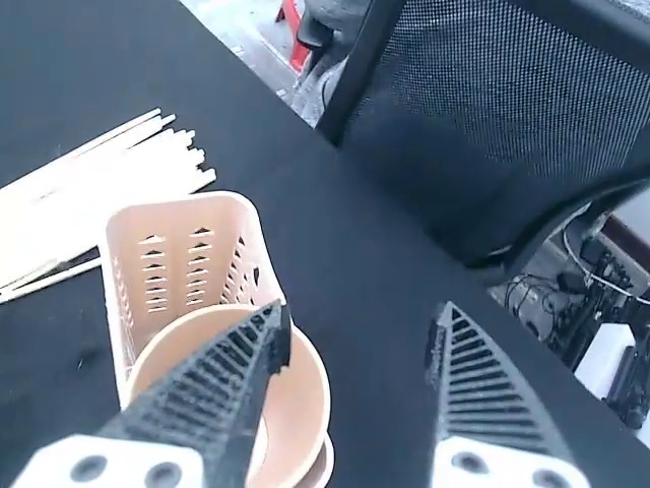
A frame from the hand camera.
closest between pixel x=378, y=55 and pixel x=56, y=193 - Pixel x=56, y=193.
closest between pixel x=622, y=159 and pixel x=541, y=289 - Pixel x=622, y=159.
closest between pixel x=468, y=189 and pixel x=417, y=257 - Pixel x=417, y=257.
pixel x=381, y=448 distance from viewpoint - 0.349 m.
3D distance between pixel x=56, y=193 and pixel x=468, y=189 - 0.496 m.
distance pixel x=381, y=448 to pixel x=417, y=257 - 0.174 m.
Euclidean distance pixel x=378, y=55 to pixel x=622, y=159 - 0.310 m.
